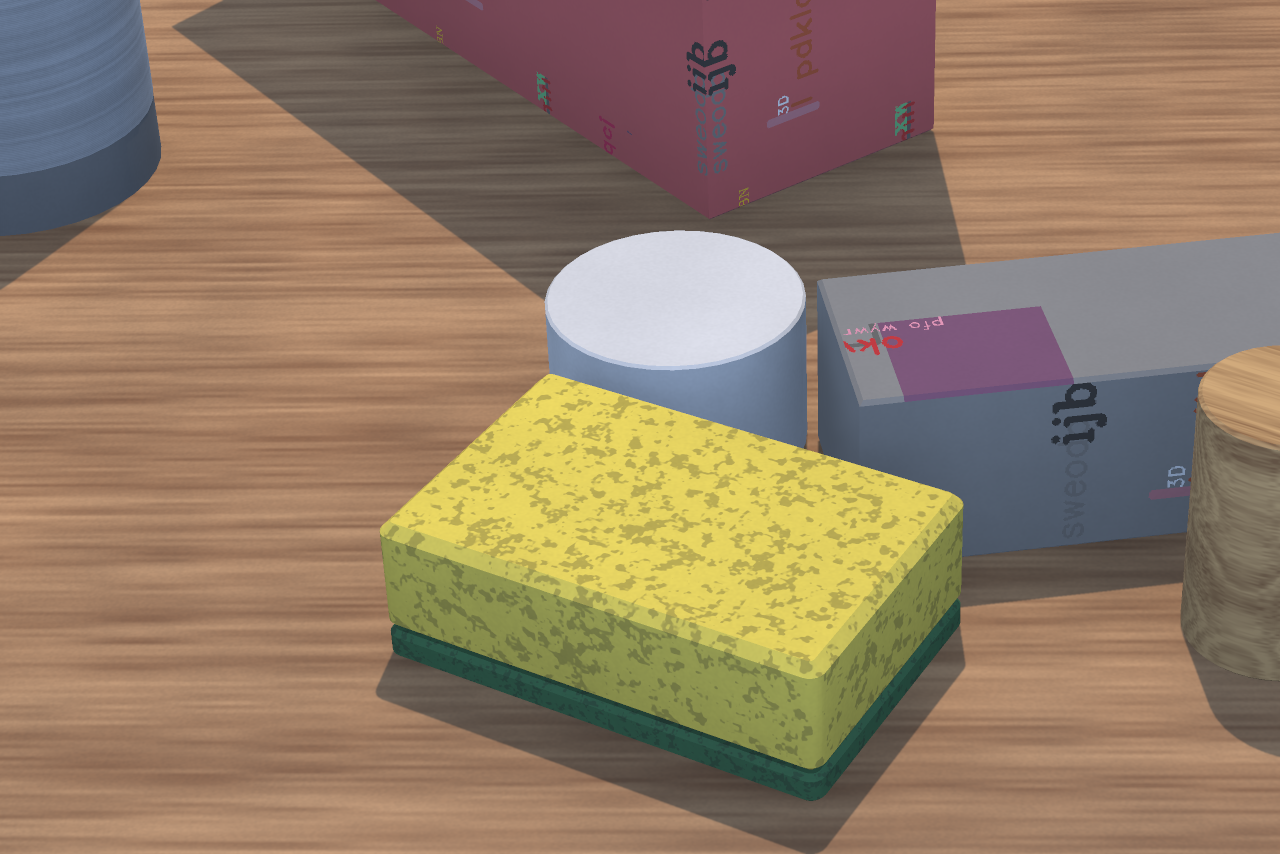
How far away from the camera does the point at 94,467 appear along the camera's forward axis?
581 mm

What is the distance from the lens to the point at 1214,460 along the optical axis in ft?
1.63

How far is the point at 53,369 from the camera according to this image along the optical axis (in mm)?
611

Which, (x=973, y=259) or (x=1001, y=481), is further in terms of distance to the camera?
(x=973, y=259)

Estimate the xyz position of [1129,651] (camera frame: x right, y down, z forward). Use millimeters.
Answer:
(86, 39, 521)

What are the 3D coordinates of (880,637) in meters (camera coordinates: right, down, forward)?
(0.040, 0.035, 0.495)

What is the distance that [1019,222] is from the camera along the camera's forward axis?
644 millimetres

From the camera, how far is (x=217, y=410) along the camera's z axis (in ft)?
1.95

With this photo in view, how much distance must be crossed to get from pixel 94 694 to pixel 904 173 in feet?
0.77

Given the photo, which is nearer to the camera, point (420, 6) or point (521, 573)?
point (521, 573)

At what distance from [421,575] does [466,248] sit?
0.15 metres

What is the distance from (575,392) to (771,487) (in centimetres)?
4.7

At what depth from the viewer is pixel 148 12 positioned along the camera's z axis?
746 mm

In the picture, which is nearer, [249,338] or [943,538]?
[943,538]

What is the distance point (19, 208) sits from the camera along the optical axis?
0.65 m

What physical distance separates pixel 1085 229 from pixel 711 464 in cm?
15.2

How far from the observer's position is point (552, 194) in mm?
662
